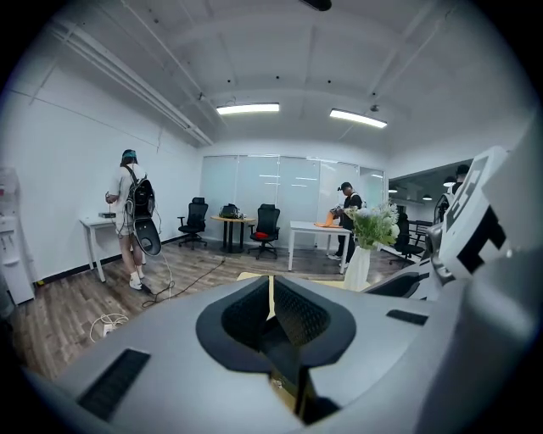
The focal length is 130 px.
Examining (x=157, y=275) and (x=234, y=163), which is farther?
(x=234, y=163)

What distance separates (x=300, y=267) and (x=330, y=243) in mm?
1400

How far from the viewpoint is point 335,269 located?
2232 millimetres

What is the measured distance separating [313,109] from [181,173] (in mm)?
3921

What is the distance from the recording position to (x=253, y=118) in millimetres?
3302

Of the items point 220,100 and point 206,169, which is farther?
point 206,169

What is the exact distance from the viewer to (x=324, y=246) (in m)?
3.322

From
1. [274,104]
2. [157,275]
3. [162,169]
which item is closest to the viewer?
[157,275]

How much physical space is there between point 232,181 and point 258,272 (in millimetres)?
2515

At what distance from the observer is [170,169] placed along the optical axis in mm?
2552

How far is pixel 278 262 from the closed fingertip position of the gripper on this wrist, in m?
2.534

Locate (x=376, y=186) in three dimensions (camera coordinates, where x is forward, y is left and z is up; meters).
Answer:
(3.210, -3.201, 0.895)

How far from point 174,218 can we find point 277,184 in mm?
2851

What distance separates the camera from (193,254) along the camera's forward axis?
233.6 centimetres

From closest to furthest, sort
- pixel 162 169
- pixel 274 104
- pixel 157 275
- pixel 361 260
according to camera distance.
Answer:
pixel 361 260
pixel 157 275
pixel 274 104
pixel 162 169

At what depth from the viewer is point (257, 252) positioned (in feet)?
9.626

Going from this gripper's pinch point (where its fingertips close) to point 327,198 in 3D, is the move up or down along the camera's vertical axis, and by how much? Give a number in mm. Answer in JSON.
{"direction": "up", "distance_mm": 506}

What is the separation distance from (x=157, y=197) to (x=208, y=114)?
2.486 meters

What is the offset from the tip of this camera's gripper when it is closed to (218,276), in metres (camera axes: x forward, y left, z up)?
(1.624, 0.789, -0.865)

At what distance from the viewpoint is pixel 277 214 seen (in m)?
2.953

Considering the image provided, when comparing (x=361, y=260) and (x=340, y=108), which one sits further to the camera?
(x=340, y=108)

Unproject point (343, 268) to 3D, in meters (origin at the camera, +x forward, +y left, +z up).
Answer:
(2.001, -1.277, -0.937)

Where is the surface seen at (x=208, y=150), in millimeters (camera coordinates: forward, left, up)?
(3448, 1906, 1988)

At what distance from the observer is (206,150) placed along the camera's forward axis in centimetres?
345.2

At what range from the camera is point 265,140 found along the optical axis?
333.0cm

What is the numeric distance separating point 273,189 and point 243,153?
136.0 centimetres

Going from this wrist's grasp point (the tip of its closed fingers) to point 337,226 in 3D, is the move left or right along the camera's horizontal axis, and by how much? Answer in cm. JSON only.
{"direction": "right", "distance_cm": 129.8}
